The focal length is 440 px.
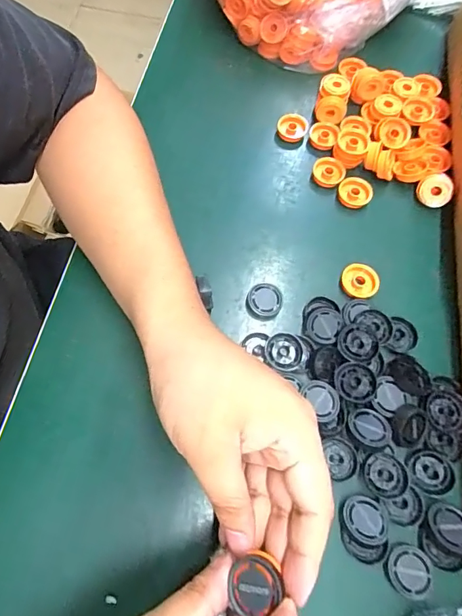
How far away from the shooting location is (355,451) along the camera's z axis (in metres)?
0.320

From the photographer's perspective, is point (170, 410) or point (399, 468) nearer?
point (170, 410)

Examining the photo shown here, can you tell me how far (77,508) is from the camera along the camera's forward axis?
303mm

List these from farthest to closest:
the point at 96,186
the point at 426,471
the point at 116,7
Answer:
1. the point at 116,7
2. the point at 426,471
3. the point at 96,186

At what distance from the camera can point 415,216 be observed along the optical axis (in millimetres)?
374

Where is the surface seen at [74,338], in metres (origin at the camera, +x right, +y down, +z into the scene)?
(-0.119, 0.021, 0.330)

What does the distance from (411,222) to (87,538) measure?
0.324 meters

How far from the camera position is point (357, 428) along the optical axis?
0.312 meters

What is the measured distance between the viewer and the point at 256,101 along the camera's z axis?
0.410 metres

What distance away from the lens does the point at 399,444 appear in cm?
32.1

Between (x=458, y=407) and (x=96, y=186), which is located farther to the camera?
(x=458, y=407)

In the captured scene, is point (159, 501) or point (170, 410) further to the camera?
point (159, 501)

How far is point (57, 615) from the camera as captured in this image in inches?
11.21

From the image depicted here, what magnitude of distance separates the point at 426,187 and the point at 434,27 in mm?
196

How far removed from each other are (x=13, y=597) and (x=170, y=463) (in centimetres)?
11.7

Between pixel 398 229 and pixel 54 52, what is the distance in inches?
11.66

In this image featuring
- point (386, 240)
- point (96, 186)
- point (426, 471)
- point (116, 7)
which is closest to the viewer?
point (96, 186)

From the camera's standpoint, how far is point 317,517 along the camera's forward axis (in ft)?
0.792

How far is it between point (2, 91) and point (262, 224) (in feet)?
0.723

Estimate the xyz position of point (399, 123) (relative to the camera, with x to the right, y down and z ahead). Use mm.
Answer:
(140, -157, 374)

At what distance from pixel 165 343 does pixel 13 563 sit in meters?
0.171

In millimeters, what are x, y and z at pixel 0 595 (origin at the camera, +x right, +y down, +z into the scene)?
(-139, 167, 282)

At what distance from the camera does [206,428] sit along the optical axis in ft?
0.770
